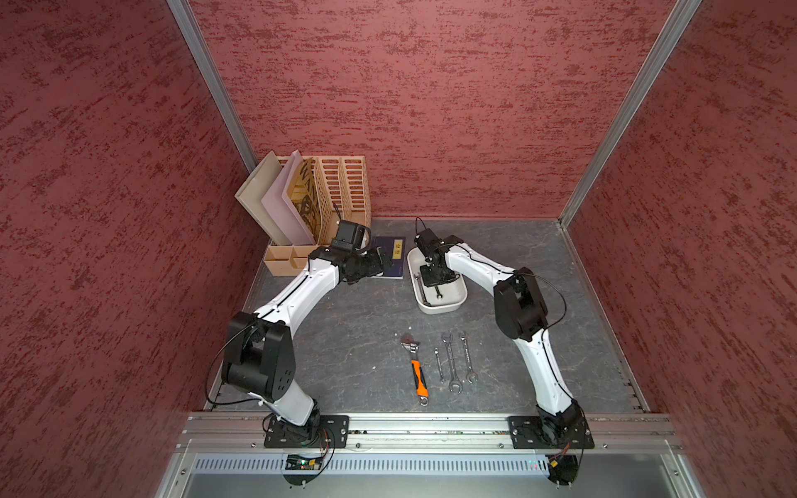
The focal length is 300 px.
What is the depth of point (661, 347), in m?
0.798
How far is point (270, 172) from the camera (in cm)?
97.2
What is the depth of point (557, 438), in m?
0.664
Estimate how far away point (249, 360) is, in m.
0.469
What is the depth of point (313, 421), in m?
0.661
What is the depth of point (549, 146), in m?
1.016
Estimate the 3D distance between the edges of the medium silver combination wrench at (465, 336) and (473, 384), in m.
0.134
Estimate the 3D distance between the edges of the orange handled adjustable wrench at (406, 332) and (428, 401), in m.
0.201
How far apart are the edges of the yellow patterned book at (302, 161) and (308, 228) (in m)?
0.226
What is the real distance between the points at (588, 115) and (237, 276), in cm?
124.6
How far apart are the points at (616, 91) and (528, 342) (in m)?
0.788
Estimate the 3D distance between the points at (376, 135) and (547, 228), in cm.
76.1
